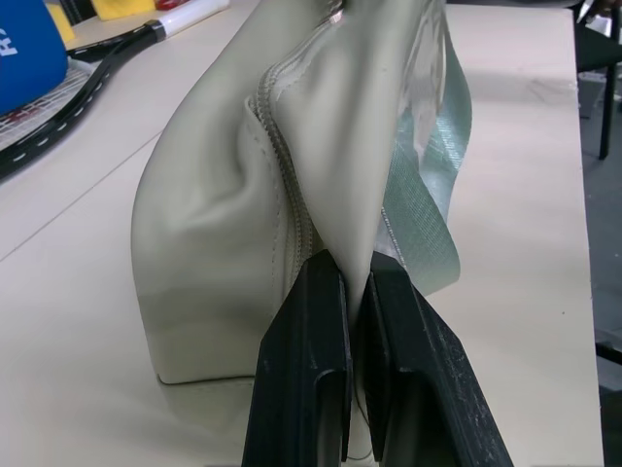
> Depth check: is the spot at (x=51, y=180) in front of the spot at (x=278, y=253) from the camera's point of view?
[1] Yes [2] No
[2] No
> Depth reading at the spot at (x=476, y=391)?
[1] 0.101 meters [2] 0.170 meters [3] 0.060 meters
[3] 0.060 meters
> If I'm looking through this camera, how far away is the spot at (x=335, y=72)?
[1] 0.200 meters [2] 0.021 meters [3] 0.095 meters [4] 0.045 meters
[3] 0.095 meters
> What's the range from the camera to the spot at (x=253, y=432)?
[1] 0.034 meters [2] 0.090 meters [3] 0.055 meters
[3] 0.055 meters
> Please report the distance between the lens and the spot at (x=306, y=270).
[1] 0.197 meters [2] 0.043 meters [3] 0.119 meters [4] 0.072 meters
[4] 0.072 meters
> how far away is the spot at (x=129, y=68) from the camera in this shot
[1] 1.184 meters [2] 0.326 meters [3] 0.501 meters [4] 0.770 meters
[3] 0.501 meters
